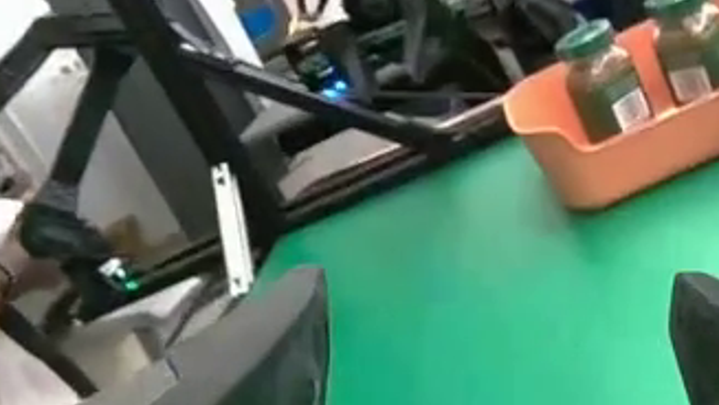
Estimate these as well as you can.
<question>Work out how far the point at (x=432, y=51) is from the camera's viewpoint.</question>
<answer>55.9cm</answer>
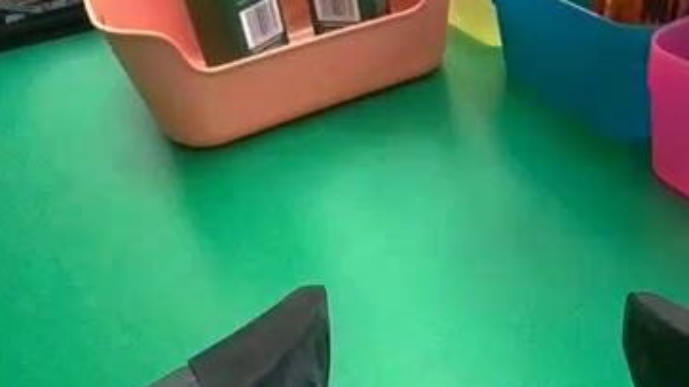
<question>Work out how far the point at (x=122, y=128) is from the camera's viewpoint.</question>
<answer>40.3cm</answer>
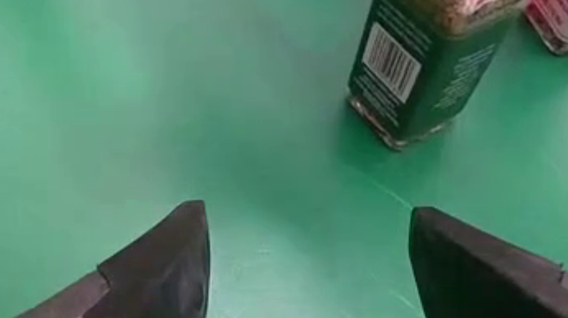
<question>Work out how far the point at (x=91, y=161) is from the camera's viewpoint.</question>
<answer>22.8cm</answer>
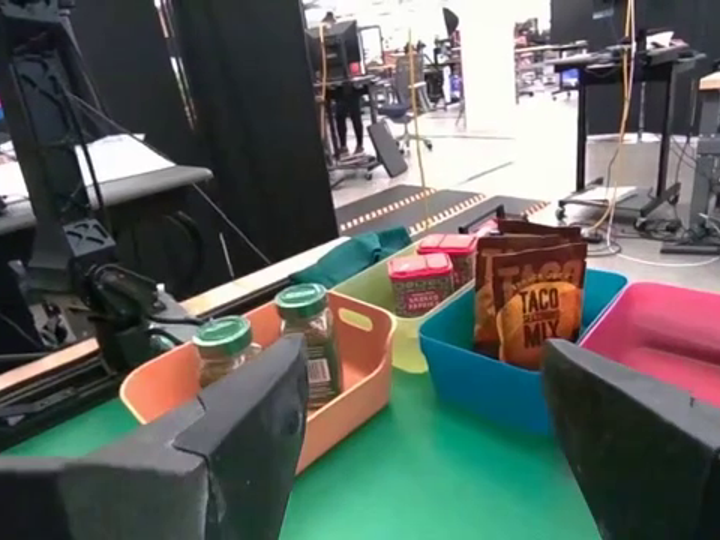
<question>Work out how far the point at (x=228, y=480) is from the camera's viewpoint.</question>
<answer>6.7cm</answer>
